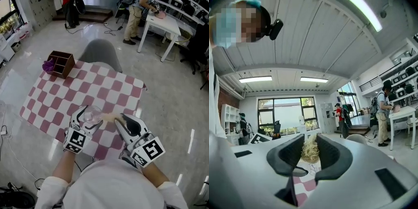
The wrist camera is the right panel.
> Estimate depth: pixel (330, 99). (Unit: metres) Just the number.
4.55
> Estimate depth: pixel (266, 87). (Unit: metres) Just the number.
2.61
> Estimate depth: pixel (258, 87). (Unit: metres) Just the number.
2.40
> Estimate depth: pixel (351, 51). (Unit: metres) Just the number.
1.51
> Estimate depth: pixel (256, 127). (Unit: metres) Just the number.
2.43
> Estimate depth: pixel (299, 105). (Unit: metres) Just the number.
3.87
